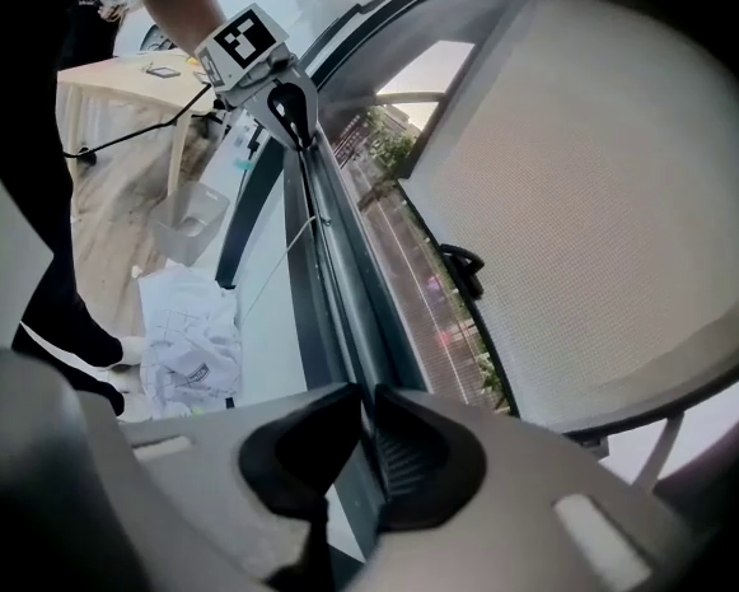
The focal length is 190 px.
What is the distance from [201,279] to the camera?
2.215 feet

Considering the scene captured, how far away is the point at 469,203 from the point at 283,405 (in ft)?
1.683

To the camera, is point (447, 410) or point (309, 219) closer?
point (447, 410)

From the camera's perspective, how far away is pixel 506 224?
33.8cm

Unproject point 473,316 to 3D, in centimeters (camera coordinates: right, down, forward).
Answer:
(23.7, 4.8, 40.5)

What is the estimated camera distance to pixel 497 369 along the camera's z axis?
0.354 metres

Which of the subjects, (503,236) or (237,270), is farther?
(237,270)

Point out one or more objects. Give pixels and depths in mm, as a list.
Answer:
- rail [331, 269]: 141 mm
- small black latch [462, 266]: 420 mm

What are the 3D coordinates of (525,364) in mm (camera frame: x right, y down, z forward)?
(313, 140, 313)

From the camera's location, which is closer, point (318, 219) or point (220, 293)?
point (318, 219)

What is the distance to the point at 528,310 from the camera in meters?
0.314

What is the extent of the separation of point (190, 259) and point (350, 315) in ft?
3.299

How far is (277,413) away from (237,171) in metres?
2.031

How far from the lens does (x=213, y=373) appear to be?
22.36 inches

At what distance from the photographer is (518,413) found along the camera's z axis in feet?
0.997

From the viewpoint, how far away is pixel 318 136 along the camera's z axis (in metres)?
0.217

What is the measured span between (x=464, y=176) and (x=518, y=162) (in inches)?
5.45

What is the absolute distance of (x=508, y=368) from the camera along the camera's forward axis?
1.112ft
